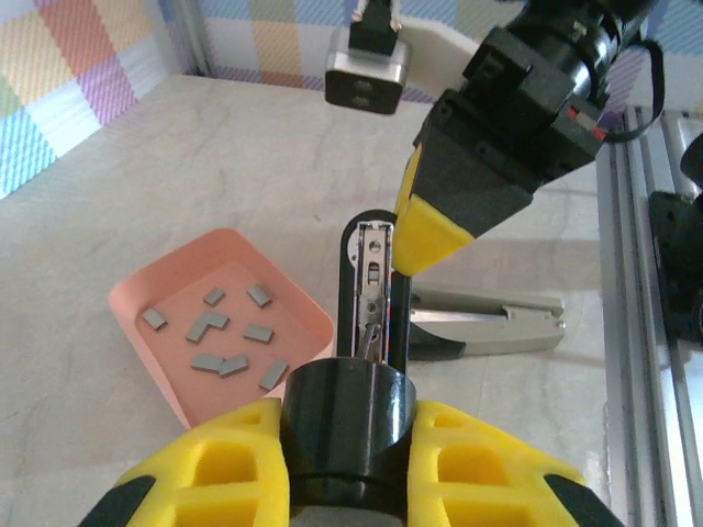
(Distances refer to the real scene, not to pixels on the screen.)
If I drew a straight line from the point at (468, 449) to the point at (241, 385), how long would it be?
313 mm
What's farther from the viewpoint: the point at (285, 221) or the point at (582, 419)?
The point at (285, 221)
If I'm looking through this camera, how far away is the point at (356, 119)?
641 mm
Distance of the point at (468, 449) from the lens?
69 mm
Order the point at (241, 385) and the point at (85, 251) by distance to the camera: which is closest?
The point at (241, 385)
